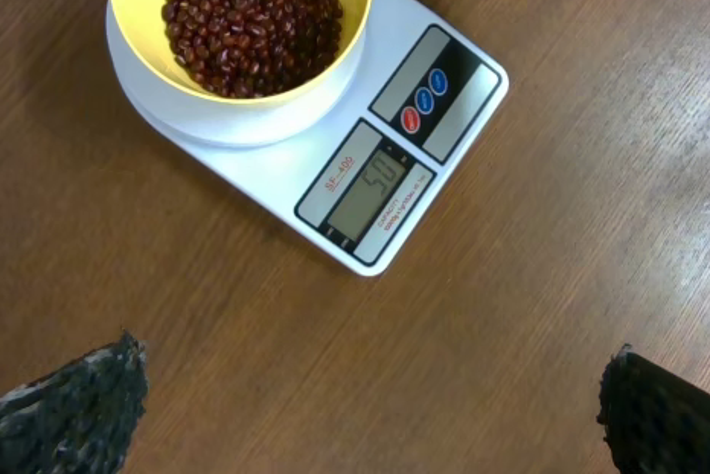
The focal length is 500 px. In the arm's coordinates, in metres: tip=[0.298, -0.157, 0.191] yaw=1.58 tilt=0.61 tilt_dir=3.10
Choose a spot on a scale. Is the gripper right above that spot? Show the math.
Scale: pixel (342, 160)
Going straight down, the gripper lands at: (366, 307)
Gap right in the image: about -0.015 m
Gap up in the image: about 0.083 m
Image right, in the arm's axes = (cos(yaw), sin(yaw)) = (cos(1.58), sin(1.58)) = (-0.009, 1.000)
Image up, in the arm's axes = (-sin(yaw), cos(yaw)) = (-1.000, -0.009)
Move = gap right * image right + gap up * image up = -0.015 * (-0.009, 1.000) + 0.083 * (-1.000, -0.009) = (-0.083, -0.016) m
New position = tip + move = (0.298, -0.157) + (-0.083, -0.016) = (0.215, -0.173) m
Length of the move = sqrt((-0.083)^2 + (-0.016)^2) = 0.085 m
Lined up (within 0.02 m)? 0.085 >= 0.02, so no
